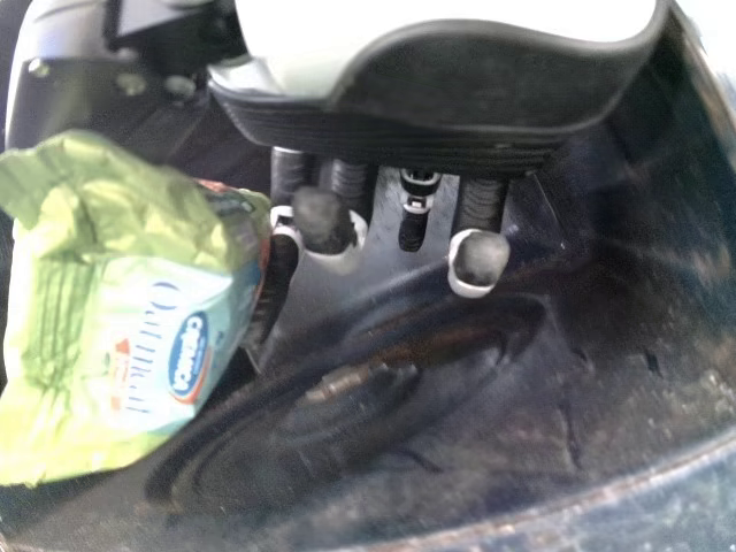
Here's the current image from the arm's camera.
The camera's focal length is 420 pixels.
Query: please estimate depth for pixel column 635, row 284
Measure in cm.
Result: 13.1 cm
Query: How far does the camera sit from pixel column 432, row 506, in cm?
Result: 7.2 cm
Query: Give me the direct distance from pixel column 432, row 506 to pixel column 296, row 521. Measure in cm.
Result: 3.7 cm
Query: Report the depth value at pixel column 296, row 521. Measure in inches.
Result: 3.4 in
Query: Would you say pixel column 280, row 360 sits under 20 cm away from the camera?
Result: no
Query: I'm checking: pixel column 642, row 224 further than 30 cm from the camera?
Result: no
